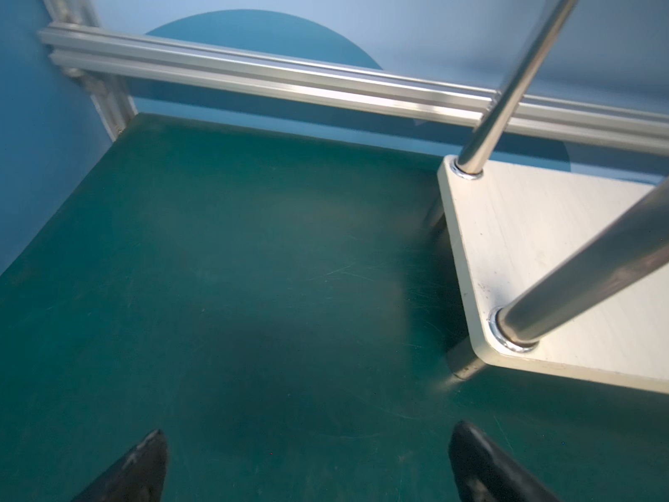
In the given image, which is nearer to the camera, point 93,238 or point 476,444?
point 476,444

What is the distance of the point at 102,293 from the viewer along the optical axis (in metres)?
0.22

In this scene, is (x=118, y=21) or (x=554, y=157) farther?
(x=554, y=157)

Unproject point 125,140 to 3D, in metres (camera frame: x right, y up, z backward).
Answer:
(-0.267, 0.130, -0.345)

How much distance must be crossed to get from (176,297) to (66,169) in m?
0.23

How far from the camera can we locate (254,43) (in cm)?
34.6

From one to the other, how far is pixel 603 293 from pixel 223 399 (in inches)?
8.80

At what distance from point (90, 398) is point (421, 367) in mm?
252

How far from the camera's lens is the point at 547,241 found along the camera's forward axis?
0.25 metres

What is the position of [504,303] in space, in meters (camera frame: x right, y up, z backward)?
(0.115, -0.034, -0.203)

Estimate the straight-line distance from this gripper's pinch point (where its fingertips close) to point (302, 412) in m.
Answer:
0.12

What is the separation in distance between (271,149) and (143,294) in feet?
0.77

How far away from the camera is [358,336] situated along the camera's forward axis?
0.787 feet

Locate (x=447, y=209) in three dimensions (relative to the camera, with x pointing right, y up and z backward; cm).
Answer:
(10.0, 3.3, -27.0)

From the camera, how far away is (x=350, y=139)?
0.41 m

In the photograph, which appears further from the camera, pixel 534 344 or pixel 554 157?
pixel 554 157

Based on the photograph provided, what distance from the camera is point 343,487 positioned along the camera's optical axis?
0.17m

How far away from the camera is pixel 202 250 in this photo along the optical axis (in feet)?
0.87

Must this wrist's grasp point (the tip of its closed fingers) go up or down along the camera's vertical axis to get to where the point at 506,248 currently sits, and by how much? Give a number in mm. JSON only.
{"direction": "up", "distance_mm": 59}

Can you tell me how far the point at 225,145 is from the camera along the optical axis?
0.37 m

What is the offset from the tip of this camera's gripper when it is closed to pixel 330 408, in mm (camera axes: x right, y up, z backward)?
(7, -51, -113)

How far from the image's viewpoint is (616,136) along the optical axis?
352mm

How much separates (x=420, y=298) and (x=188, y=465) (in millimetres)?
225

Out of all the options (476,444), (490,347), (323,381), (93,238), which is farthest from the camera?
(93,238)

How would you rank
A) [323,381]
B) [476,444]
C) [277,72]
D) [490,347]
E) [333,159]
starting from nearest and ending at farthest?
[476,444] < [490,347] < [323,381] < [277,72] < [333,159]

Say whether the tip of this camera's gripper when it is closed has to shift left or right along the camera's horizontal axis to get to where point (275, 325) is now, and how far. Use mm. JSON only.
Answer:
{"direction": "left", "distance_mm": 41}

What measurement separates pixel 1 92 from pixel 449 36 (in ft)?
1.47
